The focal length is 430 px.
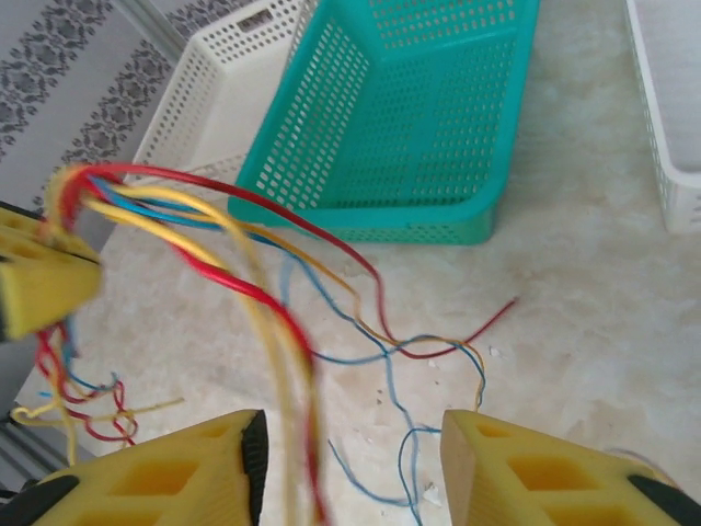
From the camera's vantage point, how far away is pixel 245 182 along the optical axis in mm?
424

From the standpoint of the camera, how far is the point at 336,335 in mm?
417

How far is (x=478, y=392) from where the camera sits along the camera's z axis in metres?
0.330

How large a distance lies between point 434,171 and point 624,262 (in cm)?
19.7

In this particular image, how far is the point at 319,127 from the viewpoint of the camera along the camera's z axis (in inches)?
19.64

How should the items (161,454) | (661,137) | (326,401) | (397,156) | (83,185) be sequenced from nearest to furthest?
(161,454)
(83,185)
(661,137)
(326,401)
(397,156)

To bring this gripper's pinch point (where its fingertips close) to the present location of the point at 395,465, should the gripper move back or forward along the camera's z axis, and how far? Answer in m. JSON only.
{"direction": "forward", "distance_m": 0.241}

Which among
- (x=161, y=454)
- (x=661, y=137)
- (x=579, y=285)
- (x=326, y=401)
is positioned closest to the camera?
(x=161, y=454)

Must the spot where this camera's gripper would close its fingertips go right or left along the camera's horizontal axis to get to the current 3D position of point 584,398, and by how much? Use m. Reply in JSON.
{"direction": "right", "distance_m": 0.161}

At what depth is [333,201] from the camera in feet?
1.629

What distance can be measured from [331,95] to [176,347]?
355 mm

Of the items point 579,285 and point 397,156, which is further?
point 397,156

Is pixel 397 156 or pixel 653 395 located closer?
pixel 653 395

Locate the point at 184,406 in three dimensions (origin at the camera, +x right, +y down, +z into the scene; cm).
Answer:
(-18.2, 15.1, 46.9)

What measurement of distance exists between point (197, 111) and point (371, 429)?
24.28 inches

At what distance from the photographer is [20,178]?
0.671 meters

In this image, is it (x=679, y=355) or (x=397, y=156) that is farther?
(x=397, y=156)

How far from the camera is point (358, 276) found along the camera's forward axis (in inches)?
17.15

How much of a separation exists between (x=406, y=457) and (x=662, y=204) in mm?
276

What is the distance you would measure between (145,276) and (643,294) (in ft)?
1.956

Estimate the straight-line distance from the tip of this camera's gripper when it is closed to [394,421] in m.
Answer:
0.275

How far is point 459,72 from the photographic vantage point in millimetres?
496

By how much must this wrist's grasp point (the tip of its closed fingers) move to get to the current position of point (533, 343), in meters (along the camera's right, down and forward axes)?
(0.139, 0.023, 0.234)

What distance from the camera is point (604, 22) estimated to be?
0.434 meters

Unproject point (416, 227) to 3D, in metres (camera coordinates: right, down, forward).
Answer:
(0.053, -0.033, 0.349)

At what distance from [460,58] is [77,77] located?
2.096 ft

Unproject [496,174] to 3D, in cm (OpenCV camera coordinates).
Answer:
(9.7, -6.2, 28.5)
